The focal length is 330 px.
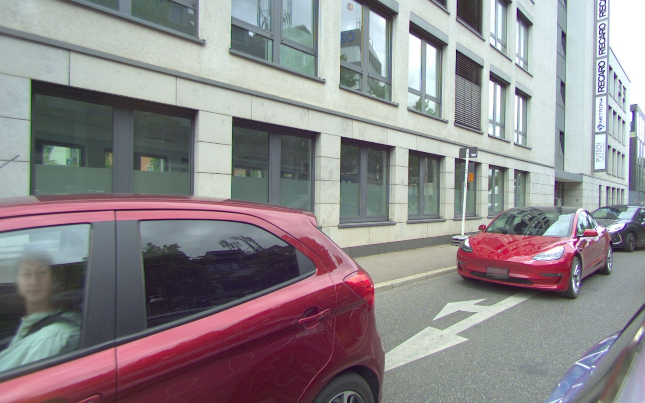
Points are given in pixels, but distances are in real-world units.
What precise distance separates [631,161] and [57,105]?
161 ft

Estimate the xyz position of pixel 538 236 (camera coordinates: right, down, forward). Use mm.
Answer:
(3816, 644, 5793)

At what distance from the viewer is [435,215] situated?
35.4 feet

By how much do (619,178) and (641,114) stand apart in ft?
57.3

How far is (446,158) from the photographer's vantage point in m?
10.9

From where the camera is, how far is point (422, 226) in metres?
9.88

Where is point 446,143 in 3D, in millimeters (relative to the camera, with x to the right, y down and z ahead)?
(4159, -1683, 10777)

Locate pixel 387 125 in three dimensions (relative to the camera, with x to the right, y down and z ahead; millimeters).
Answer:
(1824, -1831, 8726)

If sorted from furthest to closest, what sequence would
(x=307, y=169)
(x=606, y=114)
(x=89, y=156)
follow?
1. (x=606, y=114)
2. (x=307, y=169)
3. (x=89, y=156)

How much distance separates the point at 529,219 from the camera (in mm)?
7421

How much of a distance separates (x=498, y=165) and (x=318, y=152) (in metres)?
9.89

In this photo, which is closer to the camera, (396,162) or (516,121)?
(396,162)

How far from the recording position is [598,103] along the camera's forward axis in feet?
81.1

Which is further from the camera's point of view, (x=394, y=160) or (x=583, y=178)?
(x=583, y=178)

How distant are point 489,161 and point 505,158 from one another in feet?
5.20

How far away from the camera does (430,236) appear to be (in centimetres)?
1008

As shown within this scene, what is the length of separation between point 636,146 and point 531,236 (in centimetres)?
5093

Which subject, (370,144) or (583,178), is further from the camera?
(583,178)

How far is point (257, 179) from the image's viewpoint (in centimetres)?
650

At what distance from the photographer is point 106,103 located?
15.9 ft

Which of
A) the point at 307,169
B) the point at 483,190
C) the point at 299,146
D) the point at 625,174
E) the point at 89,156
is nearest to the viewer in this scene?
the point at 89,156

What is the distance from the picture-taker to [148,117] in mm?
6703

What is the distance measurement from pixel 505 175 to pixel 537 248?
403 inches
